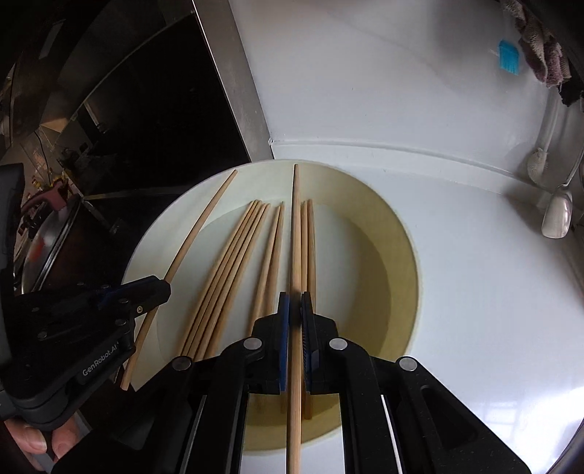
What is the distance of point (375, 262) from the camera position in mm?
215

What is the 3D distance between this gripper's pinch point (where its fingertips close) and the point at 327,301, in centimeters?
8.0

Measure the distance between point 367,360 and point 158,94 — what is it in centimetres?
37.8

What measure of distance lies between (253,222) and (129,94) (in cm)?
31.3

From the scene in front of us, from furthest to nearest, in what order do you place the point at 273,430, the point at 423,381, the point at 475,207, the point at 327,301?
the point at 475,207
the point at 327,301
the point at 273,430
the point at 423,381

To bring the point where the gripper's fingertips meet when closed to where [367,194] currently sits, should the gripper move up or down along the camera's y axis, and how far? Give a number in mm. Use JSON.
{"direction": "up", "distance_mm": 88}

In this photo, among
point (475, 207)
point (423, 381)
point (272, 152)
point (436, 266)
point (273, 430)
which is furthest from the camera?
point (272, 152)

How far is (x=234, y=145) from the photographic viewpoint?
28.8 cm

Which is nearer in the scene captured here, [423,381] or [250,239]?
[423,381]

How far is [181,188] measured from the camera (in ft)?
1.302

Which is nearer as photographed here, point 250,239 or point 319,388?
point 319,388

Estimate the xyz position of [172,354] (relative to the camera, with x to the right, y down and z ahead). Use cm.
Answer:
(-12.6, 11.2, 19.4)

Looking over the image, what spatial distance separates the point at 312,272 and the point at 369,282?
0.185ft

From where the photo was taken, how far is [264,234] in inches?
10.25

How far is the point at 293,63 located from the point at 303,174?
0.171 metres

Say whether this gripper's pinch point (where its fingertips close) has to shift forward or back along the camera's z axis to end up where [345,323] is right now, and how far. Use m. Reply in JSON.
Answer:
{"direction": "forward", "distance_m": 0.058}

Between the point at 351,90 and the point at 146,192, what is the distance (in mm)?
472

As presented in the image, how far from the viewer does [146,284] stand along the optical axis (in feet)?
0.446

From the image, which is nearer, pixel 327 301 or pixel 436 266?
pixel 327 301

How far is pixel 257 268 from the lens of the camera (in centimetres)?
23.6

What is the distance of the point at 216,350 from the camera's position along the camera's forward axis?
0.191 metres

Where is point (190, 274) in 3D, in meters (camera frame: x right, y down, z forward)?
(-0.122, 0.031, 0.249)

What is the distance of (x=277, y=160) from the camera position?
0.811ft

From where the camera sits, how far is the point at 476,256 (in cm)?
21.5

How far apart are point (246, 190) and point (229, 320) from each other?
0.161 m

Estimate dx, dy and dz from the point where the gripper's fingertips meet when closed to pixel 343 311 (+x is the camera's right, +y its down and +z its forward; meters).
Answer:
(0.045, 0.021, 0.065)

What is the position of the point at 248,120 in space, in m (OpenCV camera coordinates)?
(-0.063, -0.184, 0.282)
